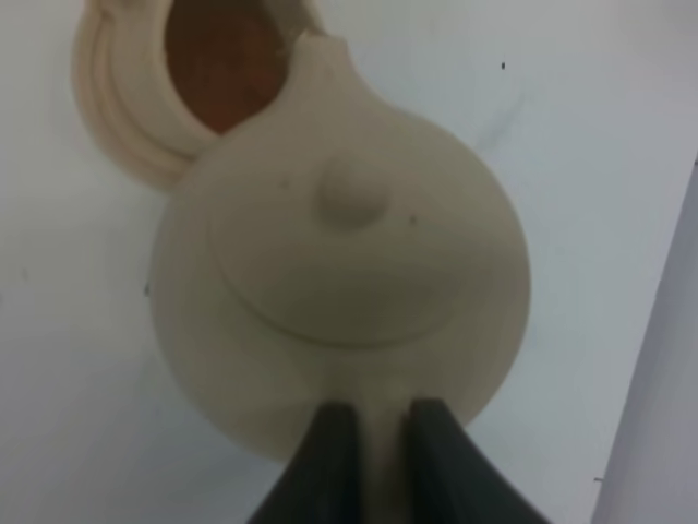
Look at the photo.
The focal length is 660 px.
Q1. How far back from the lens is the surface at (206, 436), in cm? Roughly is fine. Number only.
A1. 25

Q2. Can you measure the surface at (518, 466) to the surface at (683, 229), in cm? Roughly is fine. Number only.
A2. 21

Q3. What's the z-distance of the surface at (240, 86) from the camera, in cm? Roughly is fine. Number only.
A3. 24

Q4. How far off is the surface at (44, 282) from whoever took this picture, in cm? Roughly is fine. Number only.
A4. 21

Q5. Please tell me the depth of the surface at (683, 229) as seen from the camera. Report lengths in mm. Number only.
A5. 469

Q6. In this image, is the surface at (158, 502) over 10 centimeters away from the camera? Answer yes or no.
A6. yes

